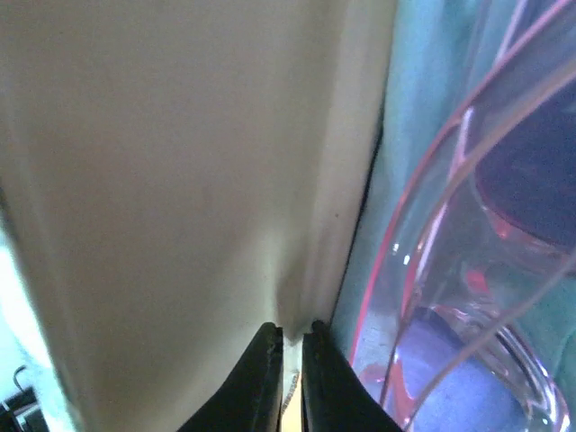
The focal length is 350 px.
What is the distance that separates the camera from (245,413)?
0.054m

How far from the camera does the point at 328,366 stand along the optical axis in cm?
6.7

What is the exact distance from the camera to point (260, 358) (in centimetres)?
7.0

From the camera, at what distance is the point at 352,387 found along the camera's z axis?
0.060 metres

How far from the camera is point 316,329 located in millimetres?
85

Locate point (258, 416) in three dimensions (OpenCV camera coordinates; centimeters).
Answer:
(-0.5, 3.4, 5.8)

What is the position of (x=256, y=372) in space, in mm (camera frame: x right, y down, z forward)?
(-6, 29, 66)

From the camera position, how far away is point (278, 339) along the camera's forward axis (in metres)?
0.084

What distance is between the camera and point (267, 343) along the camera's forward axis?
78mm

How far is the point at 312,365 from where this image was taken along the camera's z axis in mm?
71

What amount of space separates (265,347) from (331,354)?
0.014 m

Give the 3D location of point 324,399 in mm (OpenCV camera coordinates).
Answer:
(6, 31, 59)

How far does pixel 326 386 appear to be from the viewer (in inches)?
2.41
